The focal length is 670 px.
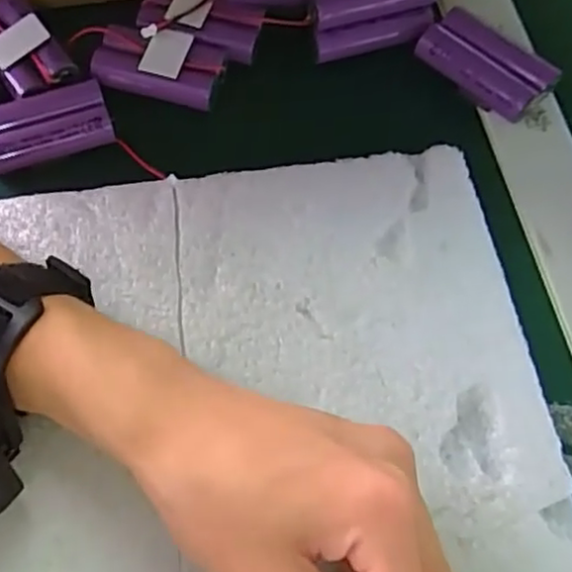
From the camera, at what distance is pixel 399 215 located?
0.33 m

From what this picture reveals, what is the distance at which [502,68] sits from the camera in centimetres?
35.9

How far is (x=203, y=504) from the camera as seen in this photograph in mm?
199

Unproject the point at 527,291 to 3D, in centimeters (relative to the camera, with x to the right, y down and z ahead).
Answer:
(10.8, 0.3, 32.2)

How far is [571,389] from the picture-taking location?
30.6cm

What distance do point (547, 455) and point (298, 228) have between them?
142 mm

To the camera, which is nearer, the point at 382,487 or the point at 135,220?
the point at 382,487

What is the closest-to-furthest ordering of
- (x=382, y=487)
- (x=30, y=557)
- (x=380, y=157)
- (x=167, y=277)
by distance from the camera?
1. (x=382, y=487)
2. (x=30, y=557)
3. (x=167, y=277)
4. (x=380, y=157)

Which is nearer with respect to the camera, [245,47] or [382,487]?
[382,487]

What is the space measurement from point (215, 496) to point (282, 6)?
26.9 cm

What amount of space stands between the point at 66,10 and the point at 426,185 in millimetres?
229

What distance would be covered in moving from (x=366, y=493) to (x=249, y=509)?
0.03 metres

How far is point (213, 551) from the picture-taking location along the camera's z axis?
0.20 meters

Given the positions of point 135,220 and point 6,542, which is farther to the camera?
point 135,220

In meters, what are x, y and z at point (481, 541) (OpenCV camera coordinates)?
(0.074, 0.099, 0.265)

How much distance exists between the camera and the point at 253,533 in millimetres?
197

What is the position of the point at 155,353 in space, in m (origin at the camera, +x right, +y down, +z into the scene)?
(-0.046, 0.024, 0.232)

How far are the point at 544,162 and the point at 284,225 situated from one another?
14.2 centimetres

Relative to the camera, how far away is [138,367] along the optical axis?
220mm

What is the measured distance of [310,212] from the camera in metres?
0.32

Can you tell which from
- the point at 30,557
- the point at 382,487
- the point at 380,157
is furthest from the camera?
the point at 380,157

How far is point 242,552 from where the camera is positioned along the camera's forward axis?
19.8 centimetres

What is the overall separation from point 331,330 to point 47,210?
145 mm
